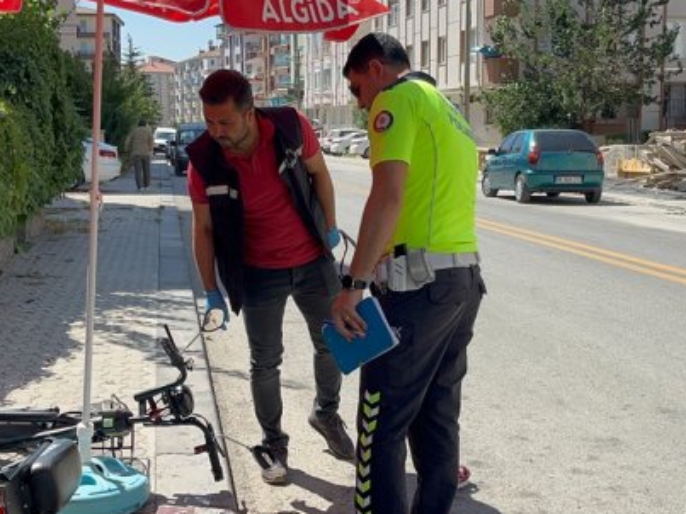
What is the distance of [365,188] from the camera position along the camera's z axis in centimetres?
2858

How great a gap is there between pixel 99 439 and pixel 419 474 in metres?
1.51

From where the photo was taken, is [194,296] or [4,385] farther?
[194,296]

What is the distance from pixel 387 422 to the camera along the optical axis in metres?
3.78

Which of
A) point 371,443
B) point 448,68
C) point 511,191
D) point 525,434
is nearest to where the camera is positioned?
point 371,443

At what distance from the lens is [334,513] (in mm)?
4784

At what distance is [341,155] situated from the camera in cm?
6042

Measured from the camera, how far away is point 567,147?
2406cm

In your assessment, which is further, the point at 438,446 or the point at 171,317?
the point at 171,317

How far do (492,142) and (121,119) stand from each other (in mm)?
23304

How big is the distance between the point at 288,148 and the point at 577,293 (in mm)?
6808

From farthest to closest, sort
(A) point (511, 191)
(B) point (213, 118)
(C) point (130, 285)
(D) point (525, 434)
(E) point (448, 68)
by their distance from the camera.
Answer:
(E) point (448, 68)
(A) point (511, 191)
(C) point (130, 285)
(D) point (525, 434)
(B) point (213, 118)

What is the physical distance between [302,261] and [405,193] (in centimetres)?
115

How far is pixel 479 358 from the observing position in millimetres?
8031

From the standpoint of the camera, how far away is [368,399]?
12.5 feet

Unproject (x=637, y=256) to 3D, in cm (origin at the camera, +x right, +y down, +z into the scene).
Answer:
(389, -1, 1410)

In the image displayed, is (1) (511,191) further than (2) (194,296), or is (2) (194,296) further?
(1) (511,191)

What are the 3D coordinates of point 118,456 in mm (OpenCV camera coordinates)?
(-1102, 981, 5158)

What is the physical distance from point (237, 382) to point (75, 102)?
9773mm

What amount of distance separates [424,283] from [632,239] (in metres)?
13.4

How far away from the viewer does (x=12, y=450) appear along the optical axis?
14.9 feet

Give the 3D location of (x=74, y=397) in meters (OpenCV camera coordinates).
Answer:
(-1.57, 0.82, 6.14)

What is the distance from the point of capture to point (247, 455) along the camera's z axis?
5649mm
